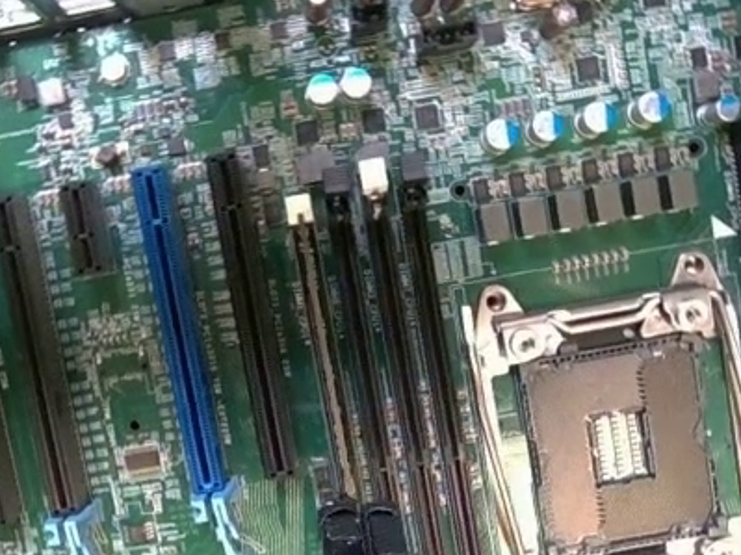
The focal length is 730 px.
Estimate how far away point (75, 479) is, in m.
0.20
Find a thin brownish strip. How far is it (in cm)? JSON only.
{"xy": [322, 355], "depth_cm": 20.4}
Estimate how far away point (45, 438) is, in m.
0.20
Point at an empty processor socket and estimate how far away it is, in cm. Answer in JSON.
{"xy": [623, 435], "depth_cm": 20.5}
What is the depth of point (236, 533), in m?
0.20
